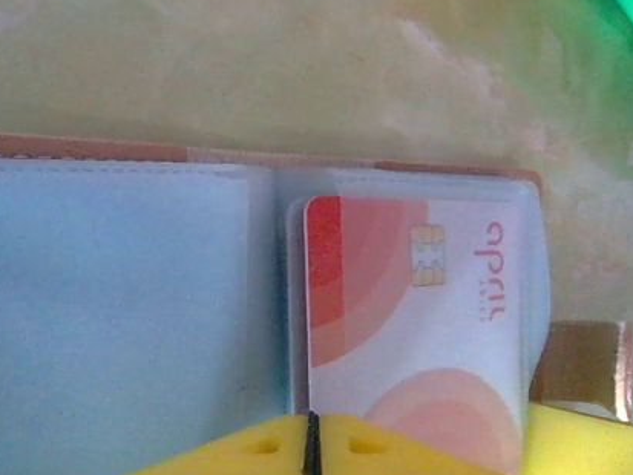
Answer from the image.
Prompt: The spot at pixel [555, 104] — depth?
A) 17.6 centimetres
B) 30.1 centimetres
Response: A) 17.6 centimetres

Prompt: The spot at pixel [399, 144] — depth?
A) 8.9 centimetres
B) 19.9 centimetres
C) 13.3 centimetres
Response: C) 13.3 centimetres

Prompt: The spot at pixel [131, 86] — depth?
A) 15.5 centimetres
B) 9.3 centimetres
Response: B) 9.3 centimetres

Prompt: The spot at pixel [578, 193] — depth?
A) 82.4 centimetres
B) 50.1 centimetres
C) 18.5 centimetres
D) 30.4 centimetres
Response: C) 18.5 centimetres

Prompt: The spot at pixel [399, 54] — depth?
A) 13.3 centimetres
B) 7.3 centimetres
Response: A) 13.3 centimetres

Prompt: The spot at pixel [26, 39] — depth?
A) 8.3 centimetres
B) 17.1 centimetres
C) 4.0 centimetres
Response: A) 8.3 centimetres

